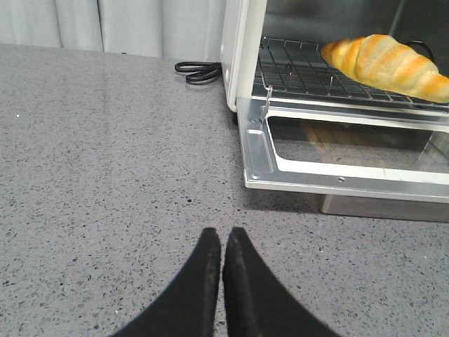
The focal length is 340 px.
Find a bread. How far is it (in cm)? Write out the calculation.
Position in the image: (374, 60)
Endpoints: (380, 88), (396, 41)
Size in pixels = sqrt((396 - 380)**2 + (88 - 41)**2) = 50 px
Real size ~ 5.2 cm
Depth = focal length * real size / size in pixels = 340 * 5.2 / 50 = 35.4 cm
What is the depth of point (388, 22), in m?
0.55
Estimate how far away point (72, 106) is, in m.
0.44
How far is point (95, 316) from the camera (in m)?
0.21
